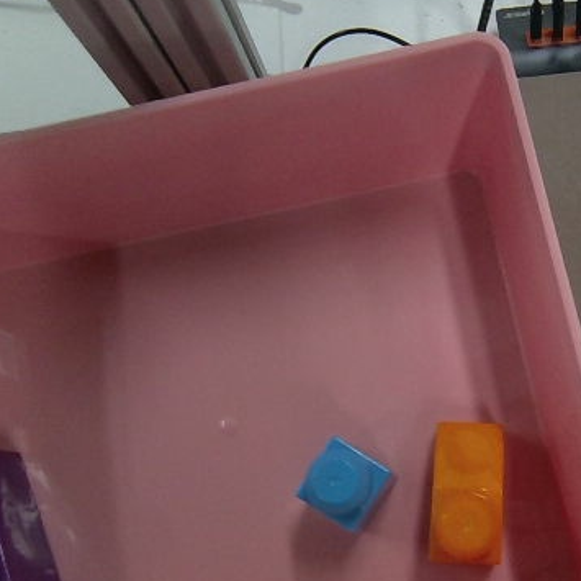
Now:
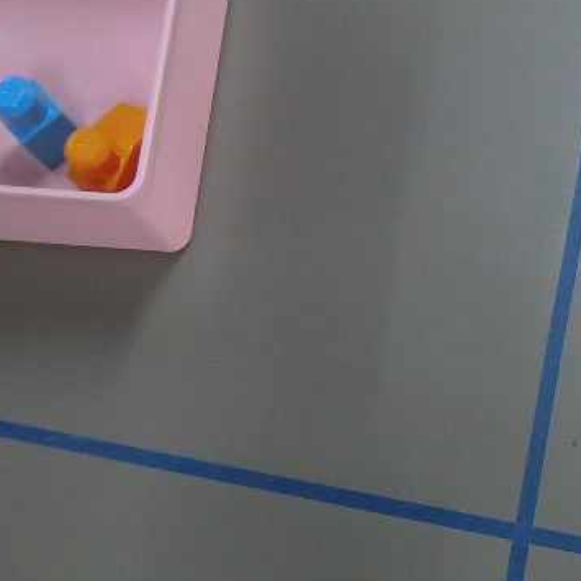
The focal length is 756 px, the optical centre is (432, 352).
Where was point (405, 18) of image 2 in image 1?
out of view
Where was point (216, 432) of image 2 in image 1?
out of view
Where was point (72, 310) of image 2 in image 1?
out of view
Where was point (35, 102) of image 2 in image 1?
[371, 482]
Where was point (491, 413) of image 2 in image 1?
out of view
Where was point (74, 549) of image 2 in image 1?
out of view
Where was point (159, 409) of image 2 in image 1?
out of view
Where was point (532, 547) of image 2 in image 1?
out of view
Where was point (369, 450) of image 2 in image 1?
out of view
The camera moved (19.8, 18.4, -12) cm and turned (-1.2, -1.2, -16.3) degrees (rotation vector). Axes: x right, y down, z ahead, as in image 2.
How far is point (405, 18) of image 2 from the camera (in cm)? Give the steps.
Match in image 1: out of view, so can't triangulate
Estimated depth ≈ 51.1 cm
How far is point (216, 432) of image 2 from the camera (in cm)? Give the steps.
Match in image 1: out of view, so can't triangulate
Estimated depth ≈ 44.9 cm
